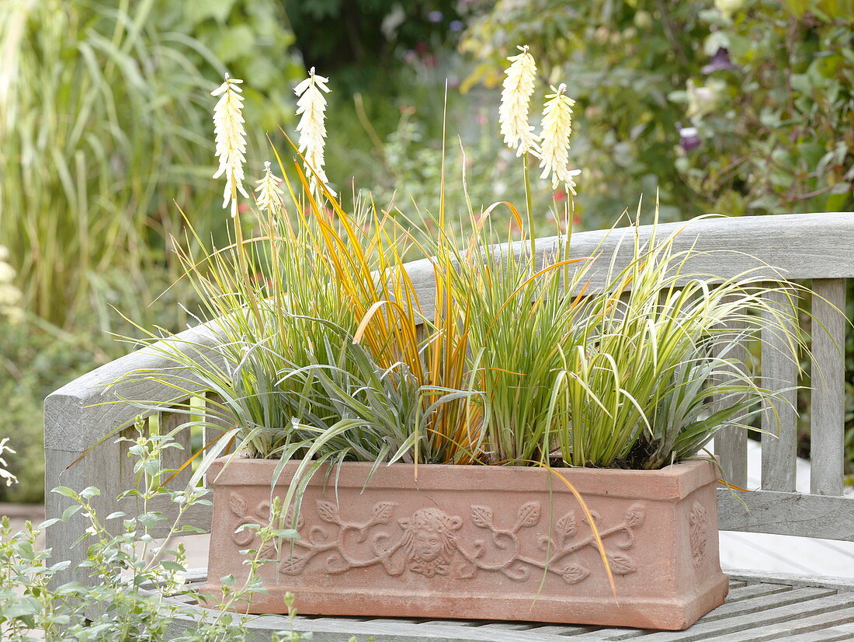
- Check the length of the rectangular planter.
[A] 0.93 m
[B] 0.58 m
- [B] 0.58 m
